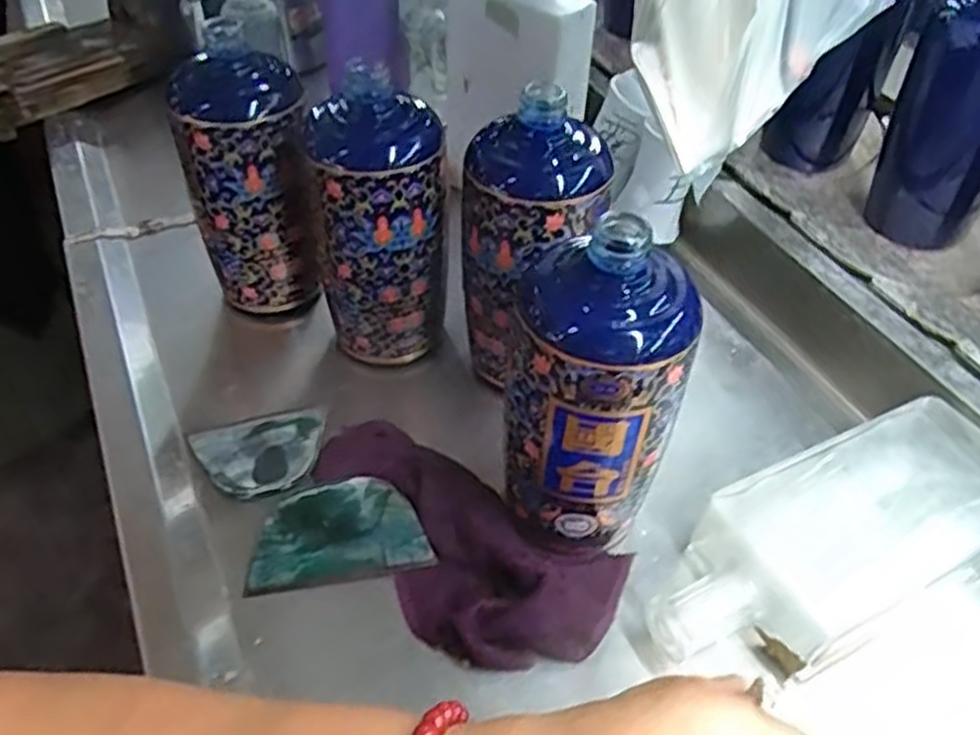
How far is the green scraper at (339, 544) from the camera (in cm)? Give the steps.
Edges: (244, 584), (434, 552)
Actual span ≈ 10.5 cm
Apparent span = √((434 − 244)² + (584 − 552)²) = 193 px
Focal length ≈ 770 px
Depth = focal length × actual span / apparent span = 770 × 10.5 / 193 = 41.9 cm
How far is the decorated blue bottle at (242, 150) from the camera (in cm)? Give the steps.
Edges: (229, 23), (251, 314)
Actual span ≈ 19.1 cm
Apparent span = √((251 − 229)² + (314 − 23)²) = 292 px
Depth = focal length × actual span / apparent span = 770 × 19.1 / 292 = 50.4 cm
